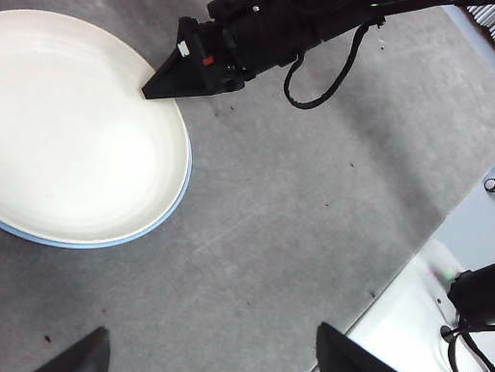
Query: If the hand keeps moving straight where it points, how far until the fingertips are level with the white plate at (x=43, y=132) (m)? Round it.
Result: 0.26 m from the fingertips.
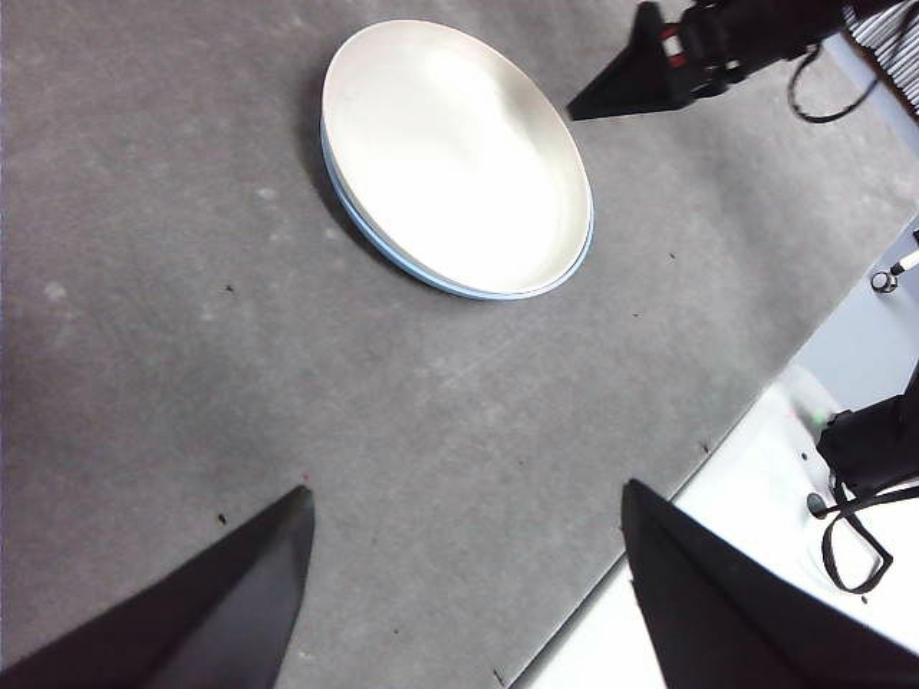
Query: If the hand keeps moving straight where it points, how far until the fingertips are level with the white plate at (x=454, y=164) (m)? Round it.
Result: 0.37 m from the fingertips.
